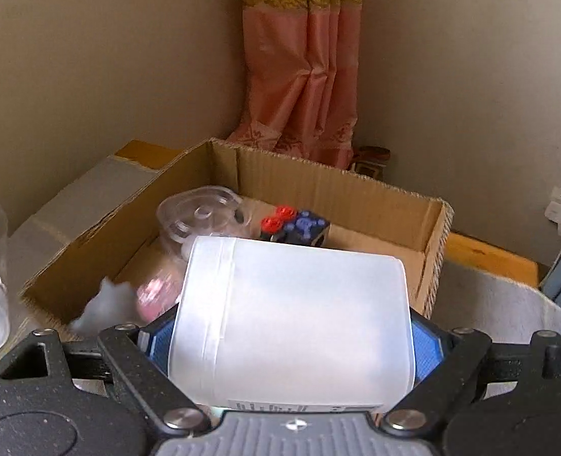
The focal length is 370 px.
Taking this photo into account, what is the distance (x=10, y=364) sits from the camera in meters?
0.07

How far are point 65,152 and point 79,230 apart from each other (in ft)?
0.59

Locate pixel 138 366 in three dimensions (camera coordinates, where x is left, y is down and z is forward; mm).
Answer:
(31, 30, 75)

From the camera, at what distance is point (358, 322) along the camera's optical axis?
115 mm

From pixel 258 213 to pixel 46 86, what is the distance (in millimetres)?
343

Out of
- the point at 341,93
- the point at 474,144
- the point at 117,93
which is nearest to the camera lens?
the point at 117,93

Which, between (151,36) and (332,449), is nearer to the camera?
(332,449)

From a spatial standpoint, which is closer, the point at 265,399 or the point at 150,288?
the point at 265,399

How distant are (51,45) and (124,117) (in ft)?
0.64

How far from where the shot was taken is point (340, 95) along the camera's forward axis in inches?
31.12

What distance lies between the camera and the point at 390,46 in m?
0.88

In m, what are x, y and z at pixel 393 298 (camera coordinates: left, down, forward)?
(-0.037, 0.024, 0.120)

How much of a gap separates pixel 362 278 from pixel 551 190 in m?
1.05

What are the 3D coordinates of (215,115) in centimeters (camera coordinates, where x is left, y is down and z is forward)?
(14.5, -24.6, 80.1)

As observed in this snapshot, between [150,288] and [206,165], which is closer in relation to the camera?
[150,288]

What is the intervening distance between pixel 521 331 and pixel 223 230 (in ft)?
0.94

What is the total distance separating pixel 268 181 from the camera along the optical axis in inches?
15.10

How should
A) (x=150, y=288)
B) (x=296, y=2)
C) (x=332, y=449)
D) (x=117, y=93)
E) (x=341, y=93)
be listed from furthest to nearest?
(x=341, y=93) > (x=296, y=2) > (x=117, y=93) > (x=150, y=288) > (x=332, y=449)

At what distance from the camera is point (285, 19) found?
62.8cm

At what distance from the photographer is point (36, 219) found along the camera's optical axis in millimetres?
387

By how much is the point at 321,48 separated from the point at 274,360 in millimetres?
682

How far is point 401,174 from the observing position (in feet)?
3.56

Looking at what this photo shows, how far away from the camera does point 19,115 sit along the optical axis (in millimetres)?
391
